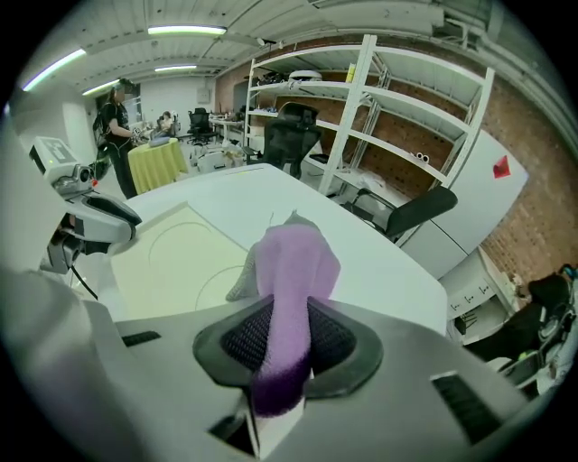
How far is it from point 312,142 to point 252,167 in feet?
2.818

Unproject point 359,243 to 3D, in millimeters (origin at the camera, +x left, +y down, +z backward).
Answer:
(-173, 35, -318)

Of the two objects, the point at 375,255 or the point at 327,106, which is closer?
the point at 375,255

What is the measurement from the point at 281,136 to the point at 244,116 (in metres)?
2.852

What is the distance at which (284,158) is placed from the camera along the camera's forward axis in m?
1.137

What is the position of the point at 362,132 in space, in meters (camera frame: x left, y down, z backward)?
(-0.906, -1.228, -1.384)

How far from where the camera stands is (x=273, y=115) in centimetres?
160.8

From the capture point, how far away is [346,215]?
0.390 m

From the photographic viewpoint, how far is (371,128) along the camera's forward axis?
1.283 meters

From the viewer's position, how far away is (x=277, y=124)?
2.745 feet

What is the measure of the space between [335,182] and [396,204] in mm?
1053

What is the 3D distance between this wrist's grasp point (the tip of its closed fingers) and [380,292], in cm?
23.2

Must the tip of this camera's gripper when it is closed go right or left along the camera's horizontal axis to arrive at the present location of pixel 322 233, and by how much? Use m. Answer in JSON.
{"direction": "right", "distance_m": 0.084}

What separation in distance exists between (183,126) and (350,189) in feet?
20.186

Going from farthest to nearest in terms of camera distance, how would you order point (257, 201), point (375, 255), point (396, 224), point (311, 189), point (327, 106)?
point (327, 106) > point (396, 224) > point (311, 189) > point (257, 201) > point (375, 255)

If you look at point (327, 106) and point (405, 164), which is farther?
point (327, 106)

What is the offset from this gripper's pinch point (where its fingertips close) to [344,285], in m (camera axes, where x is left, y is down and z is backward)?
(-0.106, 0.050, -0.123)

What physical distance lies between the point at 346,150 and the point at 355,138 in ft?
0.689

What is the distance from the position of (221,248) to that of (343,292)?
0.773 feet

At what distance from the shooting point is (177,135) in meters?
3.415

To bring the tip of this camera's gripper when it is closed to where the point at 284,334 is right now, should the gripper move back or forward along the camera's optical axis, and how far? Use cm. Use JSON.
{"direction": "back", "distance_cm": 2.7}

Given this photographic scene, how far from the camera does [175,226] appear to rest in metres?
0.248

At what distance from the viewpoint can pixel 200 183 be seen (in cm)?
38.1

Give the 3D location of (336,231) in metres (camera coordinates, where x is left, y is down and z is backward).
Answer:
(-0.115, 0.005, -0.334)

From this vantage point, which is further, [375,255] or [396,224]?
[396,224]

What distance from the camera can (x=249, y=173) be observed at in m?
0.473

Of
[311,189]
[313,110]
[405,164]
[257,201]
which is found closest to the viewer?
[257,201]
